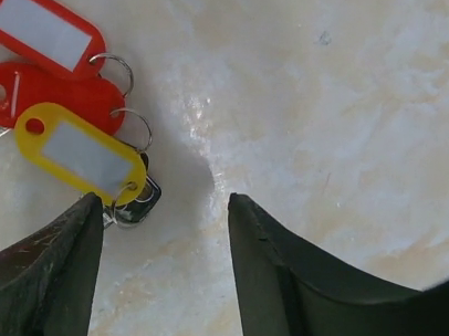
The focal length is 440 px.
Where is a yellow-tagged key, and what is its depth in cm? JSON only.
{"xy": [54, 138], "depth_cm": 14.7}
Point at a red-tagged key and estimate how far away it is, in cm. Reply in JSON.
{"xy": [0, 6], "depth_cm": 13.7}
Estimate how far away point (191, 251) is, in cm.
17.1
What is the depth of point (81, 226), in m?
0.110
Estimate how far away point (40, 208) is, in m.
0.156
